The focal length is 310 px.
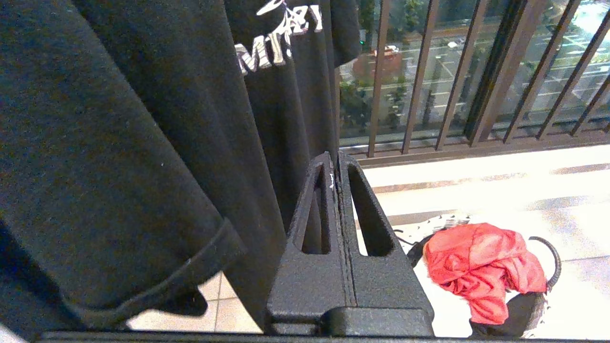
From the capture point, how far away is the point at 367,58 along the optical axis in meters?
0.961

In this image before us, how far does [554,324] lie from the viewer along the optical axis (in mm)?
1045

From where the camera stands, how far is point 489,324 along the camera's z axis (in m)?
0.715

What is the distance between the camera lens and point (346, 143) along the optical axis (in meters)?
1.170

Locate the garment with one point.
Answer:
(481, 267)

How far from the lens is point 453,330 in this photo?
2.281 ft

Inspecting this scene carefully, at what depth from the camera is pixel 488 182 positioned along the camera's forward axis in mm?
1169

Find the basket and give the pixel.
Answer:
[518,312]
